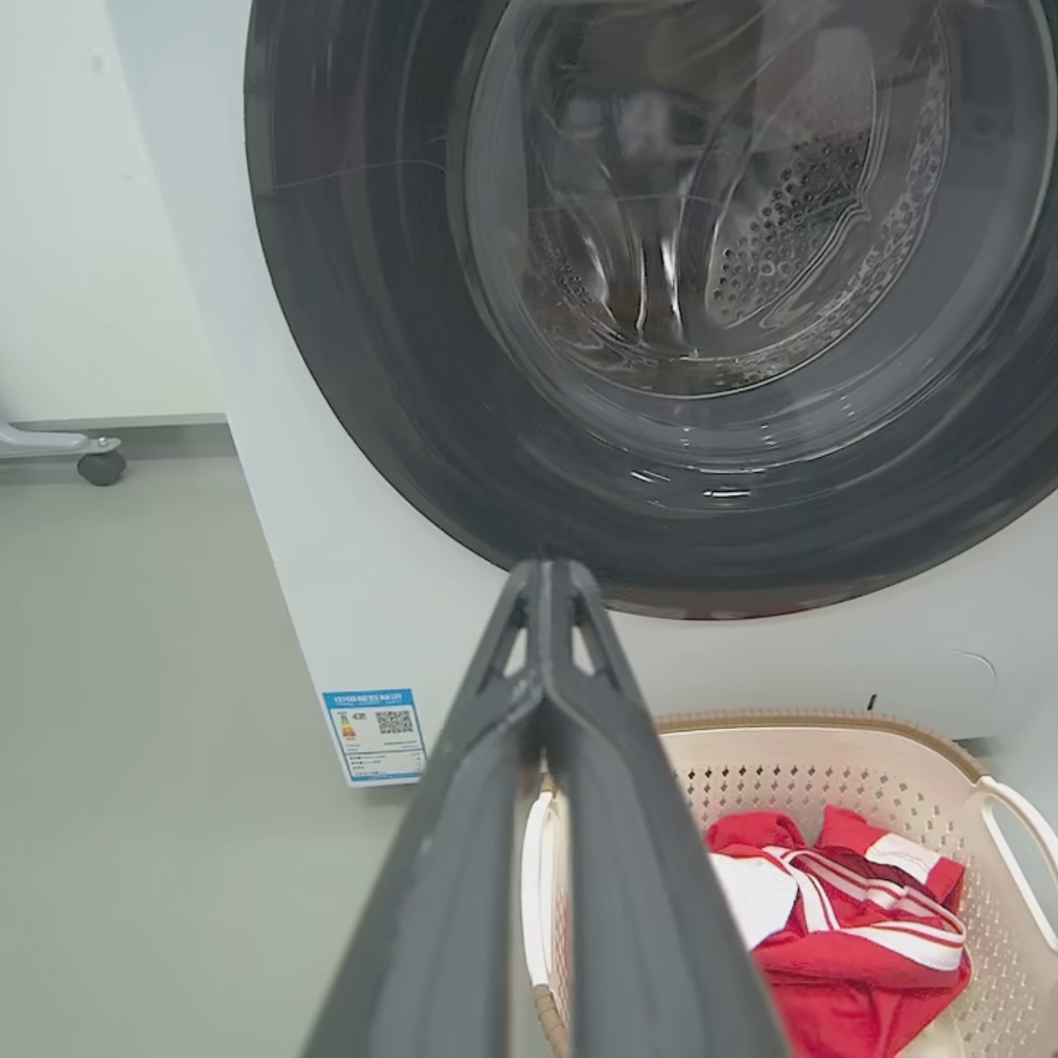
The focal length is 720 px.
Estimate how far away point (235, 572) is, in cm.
95.2
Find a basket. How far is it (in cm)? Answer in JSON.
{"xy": [789, 761], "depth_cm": 52.4}
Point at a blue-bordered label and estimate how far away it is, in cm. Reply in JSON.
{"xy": [371, 714], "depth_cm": 58.4}
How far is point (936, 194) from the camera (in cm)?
39.6
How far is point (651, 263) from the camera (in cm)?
42.2
